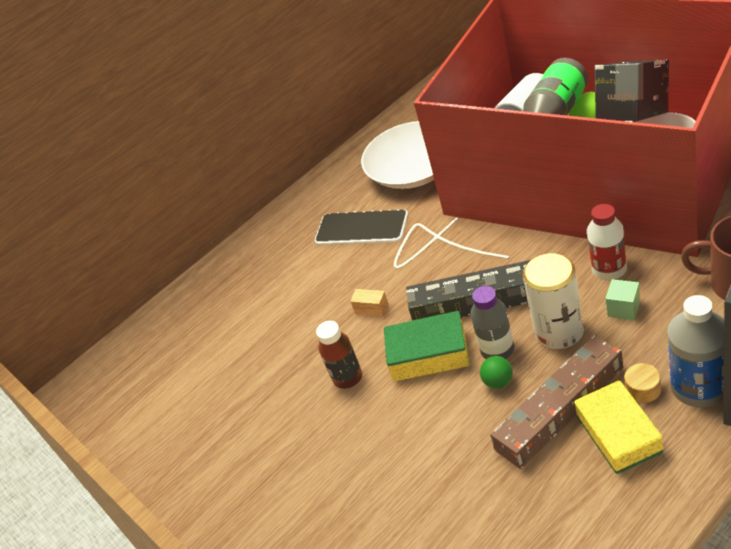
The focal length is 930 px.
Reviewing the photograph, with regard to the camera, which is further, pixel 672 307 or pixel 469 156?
pixel 469 156

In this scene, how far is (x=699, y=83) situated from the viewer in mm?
1443

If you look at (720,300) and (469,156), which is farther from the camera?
(469,156)

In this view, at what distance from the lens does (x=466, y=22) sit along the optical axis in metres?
1.820

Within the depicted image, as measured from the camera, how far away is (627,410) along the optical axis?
3.637 feet

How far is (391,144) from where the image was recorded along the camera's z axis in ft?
5.357

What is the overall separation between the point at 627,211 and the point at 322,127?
1.962ft

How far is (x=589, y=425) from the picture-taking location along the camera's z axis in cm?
111.3

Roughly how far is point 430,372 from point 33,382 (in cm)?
62.9

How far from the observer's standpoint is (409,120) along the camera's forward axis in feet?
5.604

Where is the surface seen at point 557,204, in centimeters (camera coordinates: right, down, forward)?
(28.0, -10.2, 135.4)

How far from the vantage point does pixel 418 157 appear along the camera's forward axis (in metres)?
1.615

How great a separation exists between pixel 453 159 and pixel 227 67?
1.286ft

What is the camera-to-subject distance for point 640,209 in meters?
1.283

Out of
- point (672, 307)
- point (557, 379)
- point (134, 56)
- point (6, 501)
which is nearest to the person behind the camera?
point (557, 379)

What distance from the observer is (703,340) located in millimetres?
1053

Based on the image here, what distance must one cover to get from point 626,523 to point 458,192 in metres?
0.588

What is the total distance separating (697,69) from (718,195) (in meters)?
0.218

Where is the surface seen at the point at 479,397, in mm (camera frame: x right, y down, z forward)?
(149, 162, 1221)

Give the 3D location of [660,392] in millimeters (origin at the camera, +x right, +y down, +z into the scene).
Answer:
(365, 147, 1152)

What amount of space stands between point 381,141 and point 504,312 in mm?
526

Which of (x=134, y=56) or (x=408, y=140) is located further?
(x=408, y=140)

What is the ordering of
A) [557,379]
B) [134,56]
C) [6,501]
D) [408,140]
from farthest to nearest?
[6,501] → [408,140] → [134,56] → [557,379]
